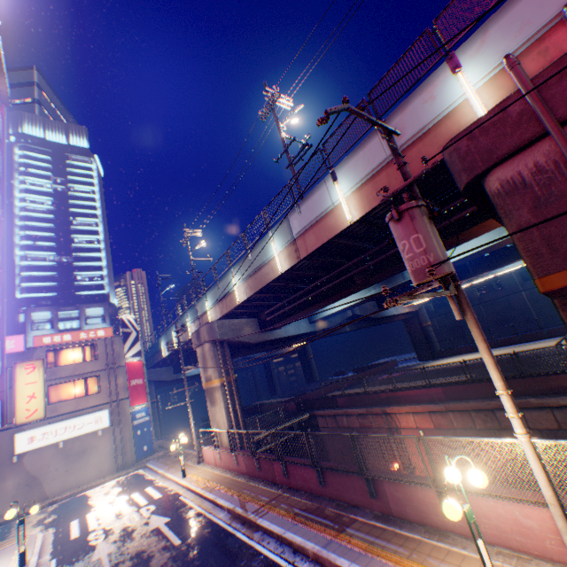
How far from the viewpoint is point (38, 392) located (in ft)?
52.2

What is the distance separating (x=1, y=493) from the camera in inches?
800

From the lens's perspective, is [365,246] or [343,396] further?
[343,396]

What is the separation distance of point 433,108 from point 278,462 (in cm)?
1443

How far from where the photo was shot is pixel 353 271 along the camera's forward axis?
15.2 metres

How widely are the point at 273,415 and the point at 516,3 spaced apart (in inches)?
1239

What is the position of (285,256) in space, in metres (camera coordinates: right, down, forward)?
(0.12, -1.41, 14.77)

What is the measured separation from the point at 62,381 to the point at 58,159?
55223mm

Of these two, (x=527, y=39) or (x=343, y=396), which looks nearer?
(x=527, y=39)

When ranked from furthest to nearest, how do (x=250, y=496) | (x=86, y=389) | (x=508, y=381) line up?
(x=86, y=389)
(x=508, y=381)
(x=250, y=496)

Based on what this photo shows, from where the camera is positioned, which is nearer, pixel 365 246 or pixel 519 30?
pixel 519 30

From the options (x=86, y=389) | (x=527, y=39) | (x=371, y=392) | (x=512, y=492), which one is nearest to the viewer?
(x=512, y=492)

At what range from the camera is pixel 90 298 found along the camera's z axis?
5250 centimetres

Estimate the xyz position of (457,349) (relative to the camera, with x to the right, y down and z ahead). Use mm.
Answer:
(22432, 8505, 36531)

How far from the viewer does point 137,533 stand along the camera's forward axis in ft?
39.0

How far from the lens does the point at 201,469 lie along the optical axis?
17938 millimetres

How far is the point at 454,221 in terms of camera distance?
1125cm

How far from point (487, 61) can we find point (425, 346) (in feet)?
123

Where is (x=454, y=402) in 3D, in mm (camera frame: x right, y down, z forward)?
(9794, 6843, 16281)

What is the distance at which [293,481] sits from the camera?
11.5 meters

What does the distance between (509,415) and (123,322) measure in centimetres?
3178

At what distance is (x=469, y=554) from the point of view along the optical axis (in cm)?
605

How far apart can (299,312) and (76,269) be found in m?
52.1
